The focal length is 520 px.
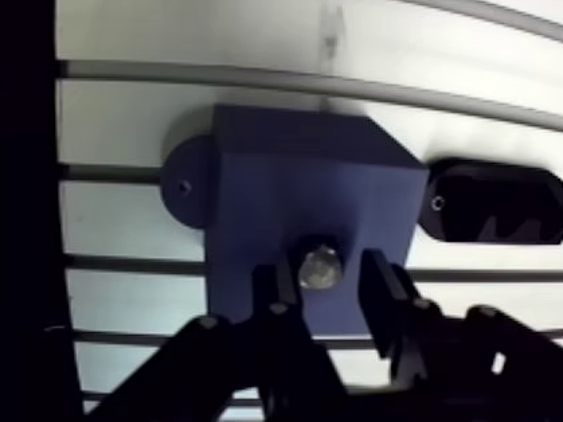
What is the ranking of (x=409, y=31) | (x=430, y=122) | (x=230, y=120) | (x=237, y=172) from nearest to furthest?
(x=237, y=172), (x=230, y=120), (x=409, y=31), (x=430, y=122)

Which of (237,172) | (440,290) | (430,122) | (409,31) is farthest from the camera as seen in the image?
(440,290)

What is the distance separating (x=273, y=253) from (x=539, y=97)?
7.03 inches

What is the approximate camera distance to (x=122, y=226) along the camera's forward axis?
24.8 cm

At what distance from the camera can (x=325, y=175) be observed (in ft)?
0.57

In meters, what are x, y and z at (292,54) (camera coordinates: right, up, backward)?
(0.005, 0.070, -0.224)

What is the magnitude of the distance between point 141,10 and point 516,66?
18.7 cm

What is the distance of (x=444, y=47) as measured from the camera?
23.3 centimetres

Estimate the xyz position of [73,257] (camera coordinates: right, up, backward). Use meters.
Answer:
(-0.109, -0.024, -0.255)

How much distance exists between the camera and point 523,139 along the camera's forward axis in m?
0.26

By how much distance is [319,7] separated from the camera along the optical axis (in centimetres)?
21.7

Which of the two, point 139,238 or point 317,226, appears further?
point 139,238

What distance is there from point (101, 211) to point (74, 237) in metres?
0.02

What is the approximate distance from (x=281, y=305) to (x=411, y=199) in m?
0.07

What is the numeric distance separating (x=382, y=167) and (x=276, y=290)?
58mm

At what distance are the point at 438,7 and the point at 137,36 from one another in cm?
14.3

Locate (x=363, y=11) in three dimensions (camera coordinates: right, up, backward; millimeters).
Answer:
(38, 90, -221)

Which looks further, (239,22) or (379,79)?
(379,79)

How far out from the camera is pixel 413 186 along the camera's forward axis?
0.18 metres

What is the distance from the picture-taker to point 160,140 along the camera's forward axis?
0.764ft

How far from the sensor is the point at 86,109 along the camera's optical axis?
22.0cm

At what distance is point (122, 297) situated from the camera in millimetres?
265

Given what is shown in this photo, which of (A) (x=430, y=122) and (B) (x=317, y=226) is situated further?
(A) (x=430, y=122)
